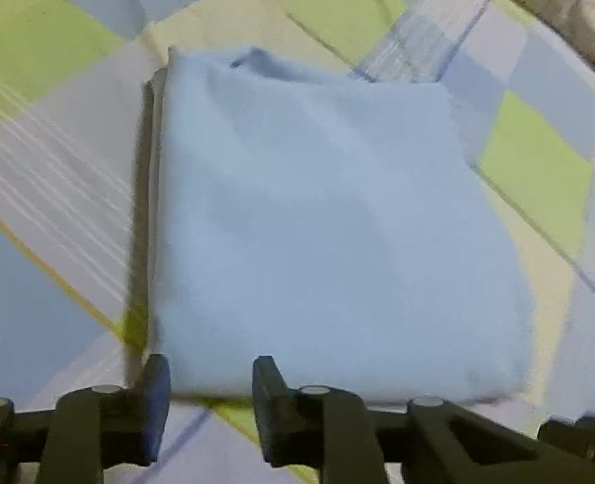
Query: From the camera, how far is the point at (566, 298)? Measure in cm. Tell me briefly.
Result: 43.9 centimeters, roughly.
Query: Which has the lower depth value, the light blue garment at (321, 229) or the point at (268, 10)? Tell me briefly.
Result: That would be the light blue garment at (321, 229).
Query: Between the point at (282, 243) and the point at (510, 470), which is at greater depth? Tell me briefly.
Result: I'd go with the point at (282, 243).
Query: Is the point at (448, 154) less than 78 centimeters out from the lens?
Result: yes
Query: Which is closest to the camera between the point at (36, 255) and the point at (494, 401)? Tell me briefly.
Result: The point at (36, 255) sits closer.
